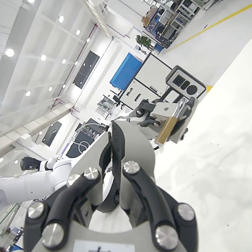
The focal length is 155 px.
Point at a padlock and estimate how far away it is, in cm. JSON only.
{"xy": [167, 127], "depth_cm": 17.0}
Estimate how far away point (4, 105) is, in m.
4.419
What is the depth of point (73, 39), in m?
5.713
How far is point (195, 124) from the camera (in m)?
0.504
